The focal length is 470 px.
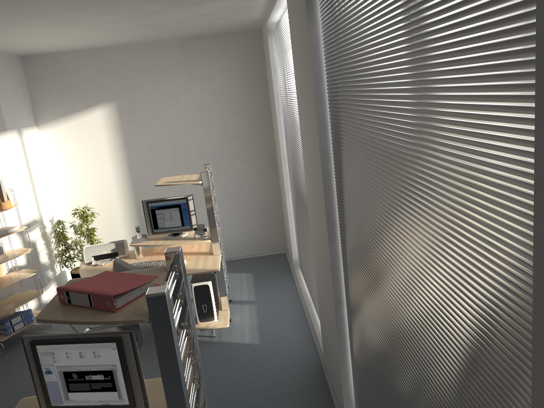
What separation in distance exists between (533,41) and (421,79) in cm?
51

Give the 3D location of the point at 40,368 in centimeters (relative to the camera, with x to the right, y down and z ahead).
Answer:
(-102, 72, 207)

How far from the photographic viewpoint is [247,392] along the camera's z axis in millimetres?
3625

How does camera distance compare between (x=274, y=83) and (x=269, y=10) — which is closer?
(x=269, y=10)

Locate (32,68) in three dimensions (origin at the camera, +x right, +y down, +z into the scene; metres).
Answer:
(-2.97, -1.68, 5.85)

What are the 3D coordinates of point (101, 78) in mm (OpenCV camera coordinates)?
(-2152, -1576, 5936)

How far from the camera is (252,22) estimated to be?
17.4 feet

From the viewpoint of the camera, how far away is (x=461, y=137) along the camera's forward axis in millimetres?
1103

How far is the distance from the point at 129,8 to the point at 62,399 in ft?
9.72

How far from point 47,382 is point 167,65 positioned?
4.64 meters

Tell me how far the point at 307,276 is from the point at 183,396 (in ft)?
10.5

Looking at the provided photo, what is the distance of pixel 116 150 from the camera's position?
20.2 ft

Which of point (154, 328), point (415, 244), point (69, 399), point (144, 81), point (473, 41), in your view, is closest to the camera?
point (473, 41)

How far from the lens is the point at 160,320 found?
1.73m

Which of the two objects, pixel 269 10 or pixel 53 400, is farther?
pixel 269 10

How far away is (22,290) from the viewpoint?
17.1 ft

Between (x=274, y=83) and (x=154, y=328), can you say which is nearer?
(x=154, y=328)

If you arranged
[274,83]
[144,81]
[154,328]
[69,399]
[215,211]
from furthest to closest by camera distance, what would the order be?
[144,81] > [274,83] > [215,211] > [69,399] > [154,328]

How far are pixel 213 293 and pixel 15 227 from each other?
2.25 metres

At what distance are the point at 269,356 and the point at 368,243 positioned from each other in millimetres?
2305

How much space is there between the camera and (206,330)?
4.49 meters

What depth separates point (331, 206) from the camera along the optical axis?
279 centimetres

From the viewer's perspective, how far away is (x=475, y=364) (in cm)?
119
